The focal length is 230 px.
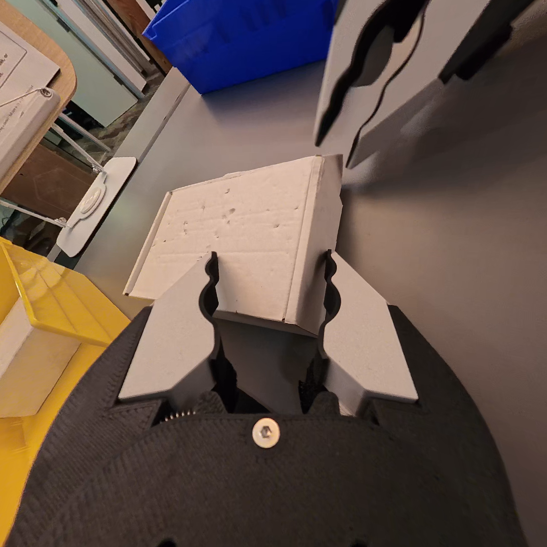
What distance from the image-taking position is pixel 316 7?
0.22 m

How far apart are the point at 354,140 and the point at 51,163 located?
9.365ft

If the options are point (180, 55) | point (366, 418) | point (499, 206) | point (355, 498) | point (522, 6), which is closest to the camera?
point (355, 498)

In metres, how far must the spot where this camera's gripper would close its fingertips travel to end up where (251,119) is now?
0.24

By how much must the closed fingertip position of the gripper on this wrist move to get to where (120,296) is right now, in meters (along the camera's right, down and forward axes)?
(-0.197, 0.044, 0.143)

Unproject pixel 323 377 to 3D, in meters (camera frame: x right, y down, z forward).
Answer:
(0.016, 0.034, 0.074)

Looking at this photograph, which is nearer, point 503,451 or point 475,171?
point 503,451

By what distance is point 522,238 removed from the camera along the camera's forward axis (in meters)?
0.12

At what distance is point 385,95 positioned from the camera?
0.14 m

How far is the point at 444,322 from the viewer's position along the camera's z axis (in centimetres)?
12.5

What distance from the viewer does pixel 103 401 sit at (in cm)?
6.0

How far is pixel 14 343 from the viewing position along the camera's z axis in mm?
260

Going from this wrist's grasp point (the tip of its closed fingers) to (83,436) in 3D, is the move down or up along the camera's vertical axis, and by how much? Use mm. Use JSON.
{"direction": "down", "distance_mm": 52}

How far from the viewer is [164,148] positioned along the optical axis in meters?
0.41

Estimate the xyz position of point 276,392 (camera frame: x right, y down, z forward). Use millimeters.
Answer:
(2, 80, 155)

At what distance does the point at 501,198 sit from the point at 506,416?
115 mm

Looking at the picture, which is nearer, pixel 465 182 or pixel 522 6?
pixel 522 6

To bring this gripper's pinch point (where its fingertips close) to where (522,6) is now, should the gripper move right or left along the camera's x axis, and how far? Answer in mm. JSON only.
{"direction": "right", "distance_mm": 105}

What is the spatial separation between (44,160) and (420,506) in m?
2.95

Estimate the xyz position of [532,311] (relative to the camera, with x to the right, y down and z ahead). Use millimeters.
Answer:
(124, 18, 110)

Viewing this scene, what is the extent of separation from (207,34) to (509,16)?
1.101 ft

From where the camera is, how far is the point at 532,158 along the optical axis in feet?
0.44

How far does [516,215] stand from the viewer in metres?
0.13

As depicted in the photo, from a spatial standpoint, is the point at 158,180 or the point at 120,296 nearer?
the point at 120,296

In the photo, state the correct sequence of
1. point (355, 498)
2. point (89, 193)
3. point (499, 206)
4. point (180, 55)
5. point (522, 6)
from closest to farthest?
point (355, 498) < point (522, 6) < point (499, 206) < point (180, 55) < point (89, 193)

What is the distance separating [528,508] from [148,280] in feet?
0.78
